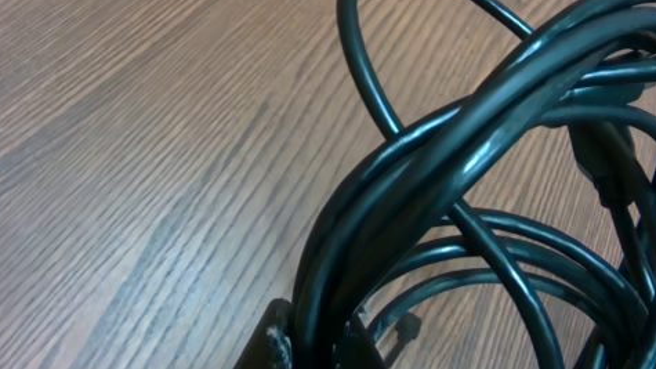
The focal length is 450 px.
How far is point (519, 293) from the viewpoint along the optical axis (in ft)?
0.344

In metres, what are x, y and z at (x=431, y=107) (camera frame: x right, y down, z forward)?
(0.080, -0.060, 0.346)

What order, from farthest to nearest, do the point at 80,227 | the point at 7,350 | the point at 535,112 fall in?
the point at 80,227
the point at 7,350
the point at 535,112

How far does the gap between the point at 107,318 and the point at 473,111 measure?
23.8 cm

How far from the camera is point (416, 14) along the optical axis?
0.381 m

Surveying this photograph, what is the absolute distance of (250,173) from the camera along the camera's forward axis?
11.60 inches

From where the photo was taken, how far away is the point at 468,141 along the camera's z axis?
0.077 m

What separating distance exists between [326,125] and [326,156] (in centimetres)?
2.5

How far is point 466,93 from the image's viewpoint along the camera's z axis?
35.9 centimetres

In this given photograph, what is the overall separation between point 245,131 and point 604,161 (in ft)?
0.756

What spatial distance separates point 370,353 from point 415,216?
0.079 ft

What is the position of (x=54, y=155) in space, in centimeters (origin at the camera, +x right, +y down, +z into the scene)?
(-16.9, -1.8, 27.2)

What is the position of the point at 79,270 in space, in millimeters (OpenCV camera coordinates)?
(-140, 48, 251)

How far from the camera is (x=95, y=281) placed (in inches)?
9.88

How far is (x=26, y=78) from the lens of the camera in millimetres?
288

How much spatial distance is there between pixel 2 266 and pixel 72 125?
0.093 metres

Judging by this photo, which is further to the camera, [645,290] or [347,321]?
[645,290]

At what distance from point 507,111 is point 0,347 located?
0.881 feet

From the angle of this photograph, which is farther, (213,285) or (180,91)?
(180,91)

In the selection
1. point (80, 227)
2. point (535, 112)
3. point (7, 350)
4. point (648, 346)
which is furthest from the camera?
point (80, 227)

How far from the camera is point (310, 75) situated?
0.334 metres

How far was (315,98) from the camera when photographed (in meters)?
0.328

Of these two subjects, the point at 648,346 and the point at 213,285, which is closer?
the point at 648,346
